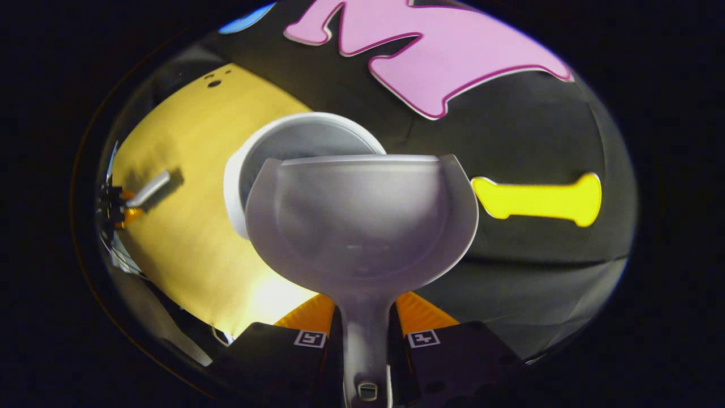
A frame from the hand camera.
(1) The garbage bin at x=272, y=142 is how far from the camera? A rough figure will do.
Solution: 9 inches.
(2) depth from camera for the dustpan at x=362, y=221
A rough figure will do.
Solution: 7 inches.
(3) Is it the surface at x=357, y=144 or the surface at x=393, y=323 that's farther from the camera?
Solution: The surface at x=357, y=144.
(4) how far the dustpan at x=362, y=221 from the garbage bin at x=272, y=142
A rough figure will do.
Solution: 7 inches.
